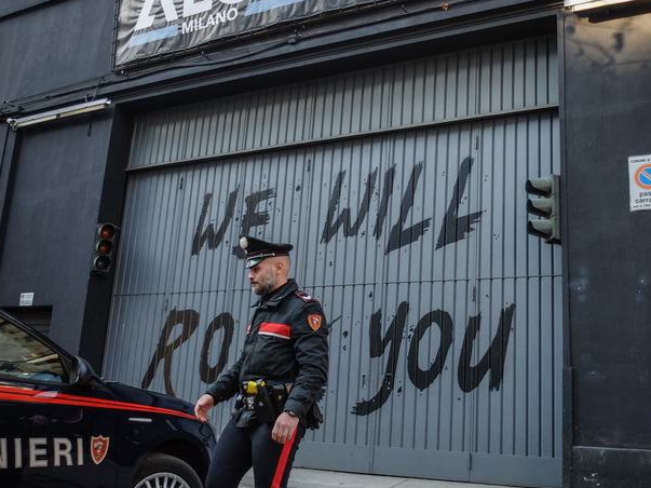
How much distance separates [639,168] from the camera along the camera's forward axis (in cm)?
770

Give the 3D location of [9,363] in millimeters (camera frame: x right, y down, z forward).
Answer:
(-1830, 692, 4431)

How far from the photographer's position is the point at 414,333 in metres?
9.23

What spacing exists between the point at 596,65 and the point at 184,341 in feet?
22.6

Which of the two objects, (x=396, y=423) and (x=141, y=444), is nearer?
(x=141, y=444)

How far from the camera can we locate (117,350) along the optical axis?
12028mm

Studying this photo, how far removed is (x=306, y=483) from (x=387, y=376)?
163cm

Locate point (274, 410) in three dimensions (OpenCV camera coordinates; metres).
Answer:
(-0.27, 0.90, 4.06)

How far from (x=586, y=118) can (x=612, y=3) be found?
1293 millimetres

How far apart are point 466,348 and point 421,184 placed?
7.43 feet

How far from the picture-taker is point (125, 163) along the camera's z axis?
12.8 metres

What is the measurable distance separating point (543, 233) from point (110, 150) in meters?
7.62

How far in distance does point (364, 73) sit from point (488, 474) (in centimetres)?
567

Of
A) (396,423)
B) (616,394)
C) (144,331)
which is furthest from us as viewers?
(144,331)

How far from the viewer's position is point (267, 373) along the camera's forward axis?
4.19 meters

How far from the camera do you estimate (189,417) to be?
5266mm

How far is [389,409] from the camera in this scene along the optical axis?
920cm

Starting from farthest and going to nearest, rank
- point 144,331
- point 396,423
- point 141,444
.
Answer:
point 144,331 > point 396,423 > point 141,444

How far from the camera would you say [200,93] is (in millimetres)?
11934

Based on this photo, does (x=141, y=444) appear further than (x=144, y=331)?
No

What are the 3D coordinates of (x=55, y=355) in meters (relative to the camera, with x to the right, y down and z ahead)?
(-1.66, 0.69, 4.69)

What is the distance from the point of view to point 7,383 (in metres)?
4.26
